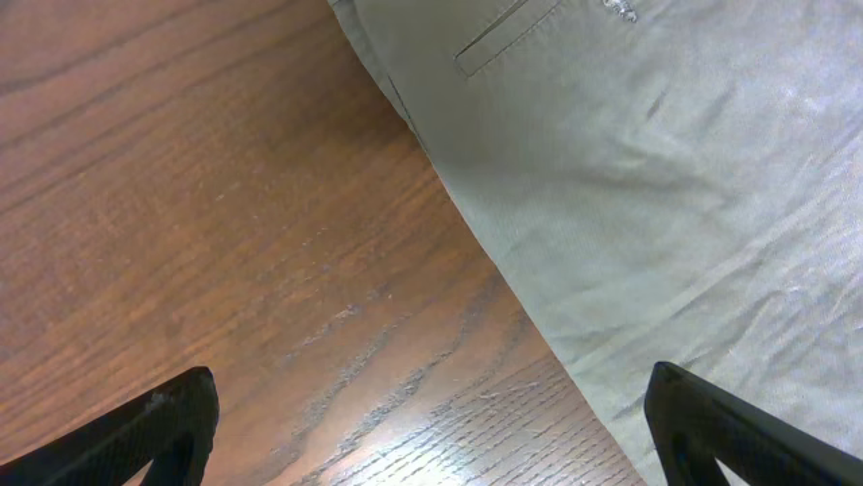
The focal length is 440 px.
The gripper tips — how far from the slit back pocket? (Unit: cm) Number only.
16.2
